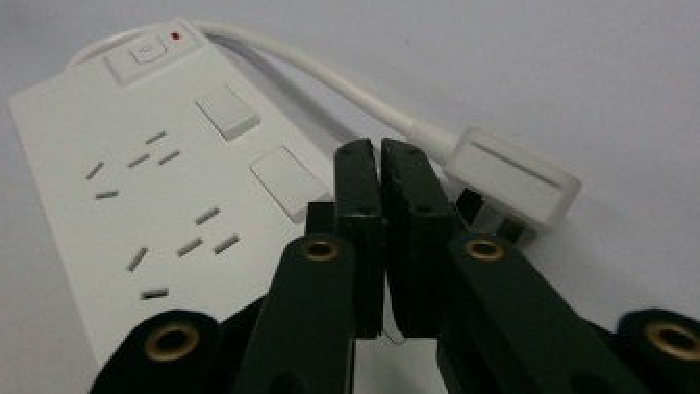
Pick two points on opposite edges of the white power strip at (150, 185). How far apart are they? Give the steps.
Physical span ≈ 8.6 cm
Opposite edges: (49, 222), (302, 132)
Apparent span = √((302 - 49)² + (222 - 132)²) = 269 px
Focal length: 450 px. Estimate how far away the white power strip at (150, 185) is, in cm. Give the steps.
Depth = focal length · physical span / apparent span = 450 · 8.6 / 269 = 14.4 cm
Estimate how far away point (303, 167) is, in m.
0.145
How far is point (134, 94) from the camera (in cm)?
18.0
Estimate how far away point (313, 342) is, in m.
0.052
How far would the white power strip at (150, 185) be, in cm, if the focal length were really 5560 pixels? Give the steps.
Depth = focal length · physical span / apparent span = 5560 · 8.6 / 269 = 177.8 cm
